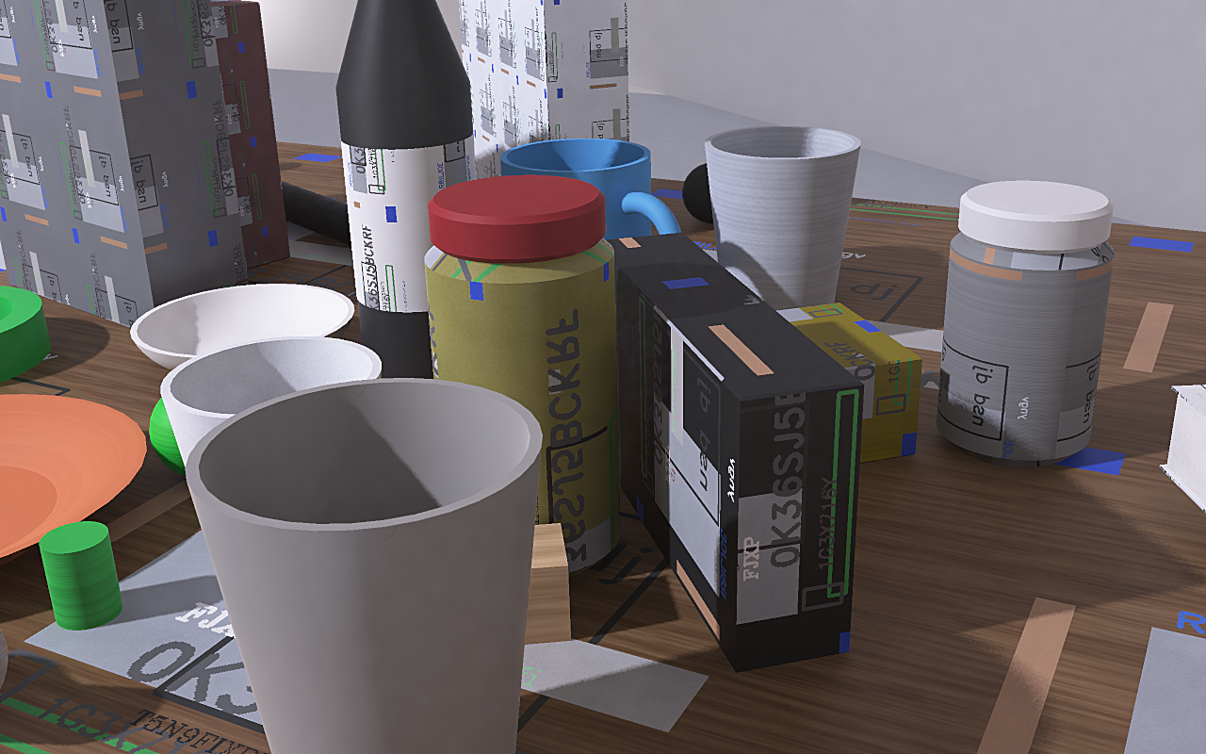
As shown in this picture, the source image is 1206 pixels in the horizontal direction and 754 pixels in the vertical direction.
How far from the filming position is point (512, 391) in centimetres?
41.4

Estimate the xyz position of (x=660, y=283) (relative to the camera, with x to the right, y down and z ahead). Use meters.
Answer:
(0.020, -0.033, 0.458)

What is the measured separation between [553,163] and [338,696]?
1.367 ft

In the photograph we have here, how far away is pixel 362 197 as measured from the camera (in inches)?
22.80

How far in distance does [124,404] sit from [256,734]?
0.899ft

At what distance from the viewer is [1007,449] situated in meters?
0.514

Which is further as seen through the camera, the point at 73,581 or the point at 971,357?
the point at 971,357

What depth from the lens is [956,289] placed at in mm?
511

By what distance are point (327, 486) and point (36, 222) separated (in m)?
0.468

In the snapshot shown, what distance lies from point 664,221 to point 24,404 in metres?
0.292

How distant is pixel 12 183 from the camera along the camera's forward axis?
734mm

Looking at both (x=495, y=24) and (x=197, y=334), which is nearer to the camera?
(x=197, y=334)

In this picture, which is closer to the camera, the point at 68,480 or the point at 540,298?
the point at 540,298

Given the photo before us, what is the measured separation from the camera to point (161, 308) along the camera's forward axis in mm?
658

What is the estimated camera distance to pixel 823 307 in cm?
57.4

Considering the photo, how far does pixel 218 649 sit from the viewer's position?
1.365 feet

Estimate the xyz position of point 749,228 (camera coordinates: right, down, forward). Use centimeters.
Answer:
(7.0, -7.1, 62.1)
